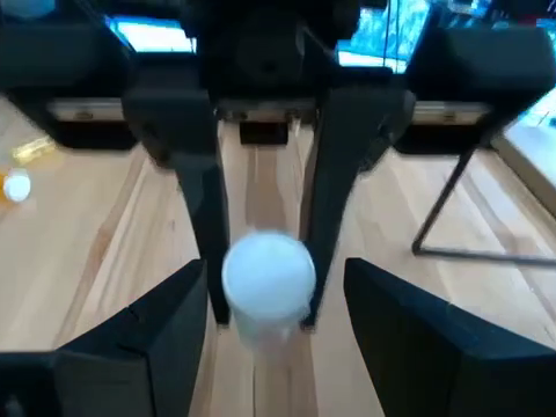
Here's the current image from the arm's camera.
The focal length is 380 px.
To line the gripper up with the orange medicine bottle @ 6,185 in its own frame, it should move 23.9cm to the left and 4.7cm down.
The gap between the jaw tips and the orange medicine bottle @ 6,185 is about 34.3cm.
